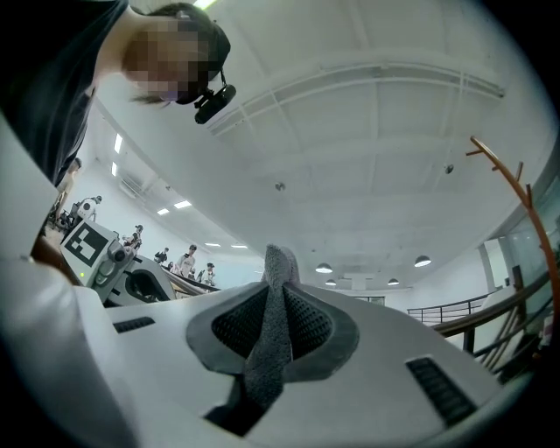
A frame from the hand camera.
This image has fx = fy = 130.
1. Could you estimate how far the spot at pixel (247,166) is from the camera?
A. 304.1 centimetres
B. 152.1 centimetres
A
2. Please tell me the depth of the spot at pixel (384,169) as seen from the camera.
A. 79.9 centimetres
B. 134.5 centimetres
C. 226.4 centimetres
C
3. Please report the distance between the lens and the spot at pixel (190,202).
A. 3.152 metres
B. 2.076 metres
B
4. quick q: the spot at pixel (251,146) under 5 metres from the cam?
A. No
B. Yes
B
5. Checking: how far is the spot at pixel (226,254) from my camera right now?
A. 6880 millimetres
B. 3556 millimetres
A
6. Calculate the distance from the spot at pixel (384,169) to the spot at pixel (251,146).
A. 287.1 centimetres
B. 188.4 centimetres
A
